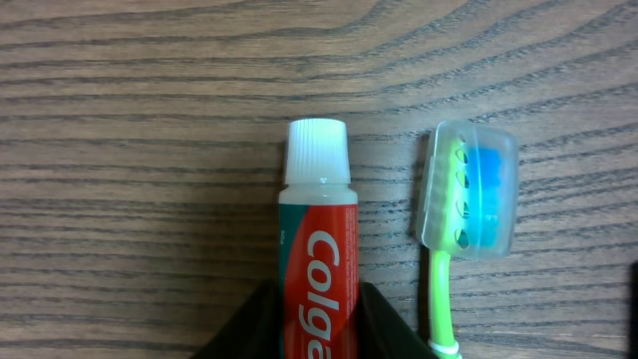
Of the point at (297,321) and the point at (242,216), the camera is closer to the point at (297,321).
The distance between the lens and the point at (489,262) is 10 cm.
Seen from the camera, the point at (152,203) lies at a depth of 11 cm.
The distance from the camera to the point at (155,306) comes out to 10 cm.
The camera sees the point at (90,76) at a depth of 11 cm.
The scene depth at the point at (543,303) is 10 cm.
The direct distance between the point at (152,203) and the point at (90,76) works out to 5 cm.
